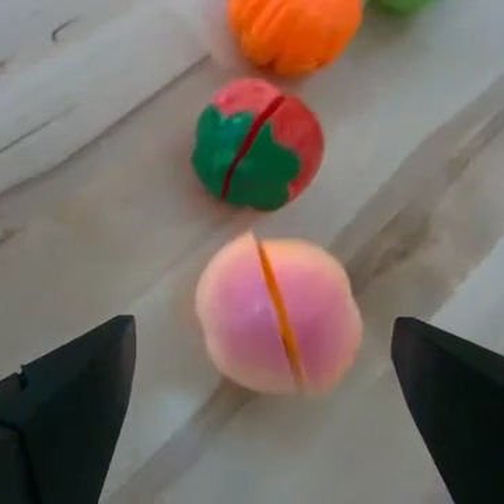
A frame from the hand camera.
Still short of the peach ball seen at x=279, y=315 after the jaws advance 8.2 mm straight ahead?
A: Yes
B: No
A
My fingers vs the peach ball seen at x=279, y=315: how far apart, left to right?
Right: 5 mm
